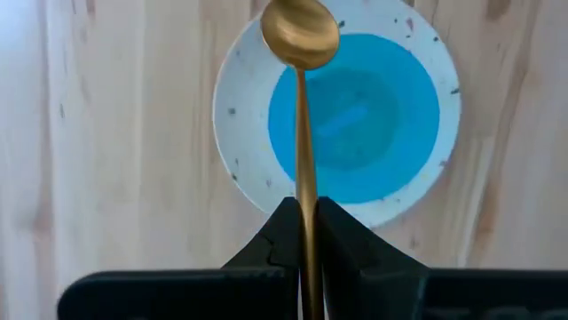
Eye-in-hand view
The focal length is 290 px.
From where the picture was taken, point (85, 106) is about 24.5 cm away.
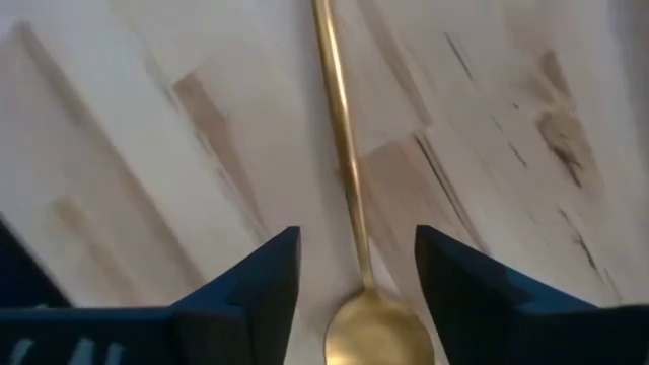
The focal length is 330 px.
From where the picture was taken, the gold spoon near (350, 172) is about 14.1 cm away.
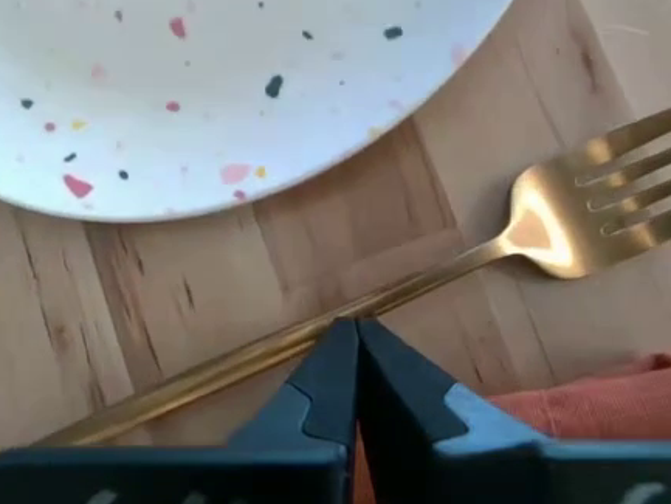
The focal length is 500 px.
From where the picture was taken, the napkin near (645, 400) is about 10.1 cm away.
